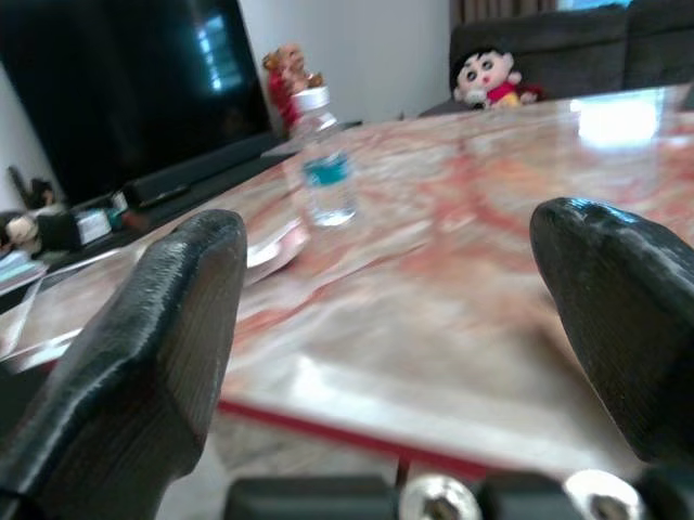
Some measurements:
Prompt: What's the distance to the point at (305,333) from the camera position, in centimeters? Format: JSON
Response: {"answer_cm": 28.5}

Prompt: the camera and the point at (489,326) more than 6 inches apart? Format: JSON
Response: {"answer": true}

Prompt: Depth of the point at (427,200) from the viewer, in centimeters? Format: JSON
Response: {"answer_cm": 47.0}

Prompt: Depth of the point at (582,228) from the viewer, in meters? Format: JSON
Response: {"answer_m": 0.079}

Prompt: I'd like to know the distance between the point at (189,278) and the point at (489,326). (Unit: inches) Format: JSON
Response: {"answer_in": 8.8}

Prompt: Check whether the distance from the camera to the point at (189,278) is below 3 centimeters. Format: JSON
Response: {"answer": false}

